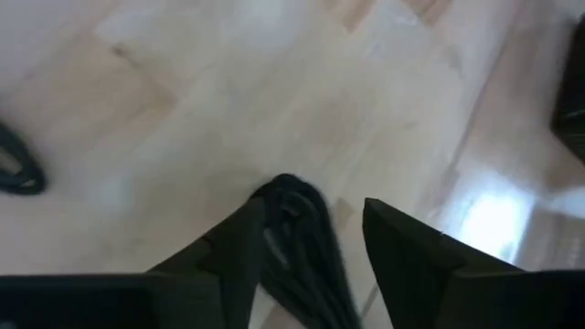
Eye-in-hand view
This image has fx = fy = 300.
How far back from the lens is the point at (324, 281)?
13.7 centimeters
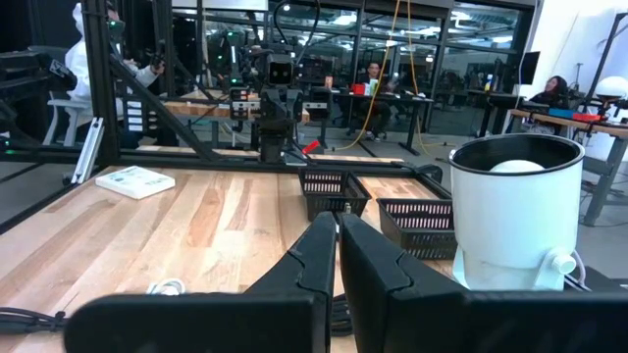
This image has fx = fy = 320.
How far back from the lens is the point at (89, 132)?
65.9 centimeters
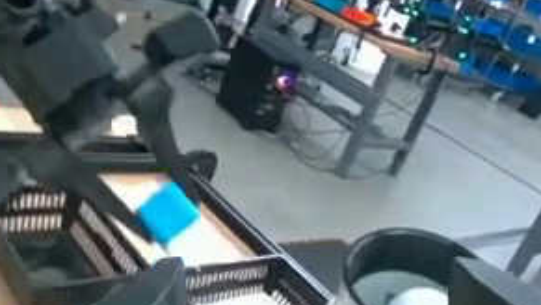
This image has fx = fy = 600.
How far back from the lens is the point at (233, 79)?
392.9 centimeters
